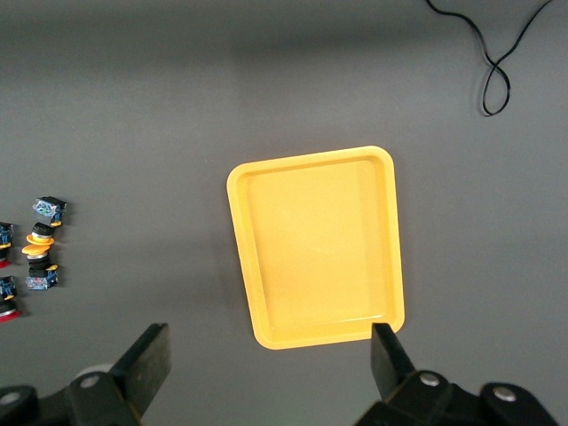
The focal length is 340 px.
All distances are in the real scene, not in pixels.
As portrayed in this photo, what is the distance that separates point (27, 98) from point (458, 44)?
0.693 meters

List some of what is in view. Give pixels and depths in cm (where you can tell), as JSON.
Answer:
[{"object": "black cable", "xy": [493, 72]}, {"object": "yellow tray", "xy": [311, 158], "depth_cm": 53.6}]

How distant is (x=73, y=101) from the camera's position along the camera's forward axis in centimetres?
55.7

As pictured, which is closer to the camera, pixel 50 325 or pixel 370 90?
pixel 370 90

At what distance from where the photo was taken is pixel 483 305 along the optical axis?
0.619m

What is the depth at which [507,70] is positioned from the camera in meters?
0.531

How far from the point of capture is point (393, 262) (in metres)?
0.576

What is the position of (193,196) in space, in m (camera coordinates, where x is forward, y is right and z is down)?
(0.587, -0.160, -0.030)

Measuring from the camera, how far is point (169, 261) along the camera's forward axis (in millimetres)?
614

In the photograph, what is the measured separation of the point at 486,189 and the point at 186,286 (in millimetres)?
548

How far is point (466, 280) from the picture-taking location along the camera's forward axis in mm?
609

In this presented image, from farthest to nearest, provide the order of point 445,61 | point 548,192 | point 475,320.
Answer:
point 475,320
point 548,192
point 445,61

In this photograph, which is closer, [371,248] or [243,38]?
[243,38]

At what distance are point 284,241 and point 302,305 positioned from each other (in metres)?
0.126

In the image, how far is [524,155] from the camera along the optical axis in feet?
1.832

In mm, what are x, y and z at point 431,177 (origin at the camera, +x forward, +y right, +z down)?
(570, 242, -61)

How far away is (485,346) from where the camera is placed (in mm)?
637

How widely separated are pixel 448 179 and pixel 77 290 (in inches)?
27.19
